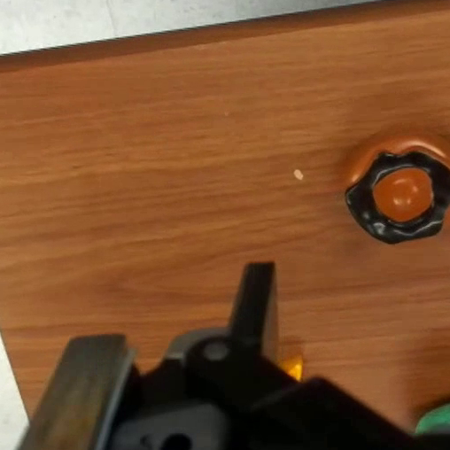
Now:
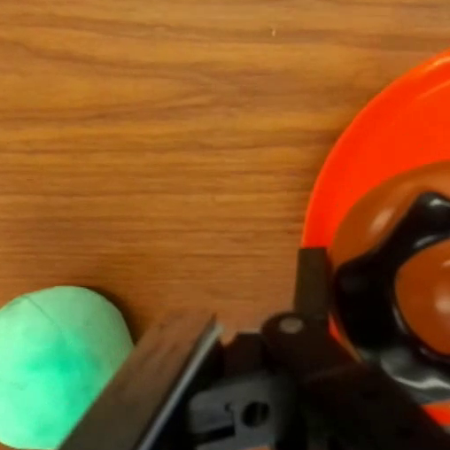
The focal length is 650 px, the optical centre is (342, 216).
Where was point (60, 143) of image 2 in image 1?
[444, 293]
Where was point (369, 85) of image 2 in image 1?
out of view
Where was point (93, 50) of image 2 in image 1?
out of view
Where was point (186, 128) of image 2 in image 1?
out of view
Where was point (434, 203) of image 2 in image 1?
moved
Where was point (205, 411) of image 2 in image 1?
on the gripper
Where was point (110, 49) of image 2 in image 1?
out of view
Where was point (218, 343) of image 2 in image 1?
on the gripper
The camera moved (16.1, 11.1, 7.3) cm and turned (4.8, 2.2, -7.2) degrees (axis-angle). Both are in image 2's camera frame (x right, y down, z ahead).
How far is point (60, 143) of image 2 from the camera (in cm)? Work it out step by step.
Same point in image 1: (444, 293)
Lens distortion: small
Corrected for the turn = (444, 293) rotated by (-4.8, -2.2, 7.2) degrees = (406, 359)
Disparity in x = 406 - 60 = 346 px
Pixels from centre = 406 - 342 = 64 px
Depth = (focal length * move right - pixels from centre * move ahead) / disparity = (650 * 16.1 - 64 * 7.3) / 346 = (10465 - 467.2) / 346 = 9997.8 / 346 = 28.9 cm
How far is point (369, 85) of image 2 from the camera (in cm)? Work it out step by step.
Same point in image 1: out of view, so can't triangulate
Estimated depth ≈ 27.6 cm
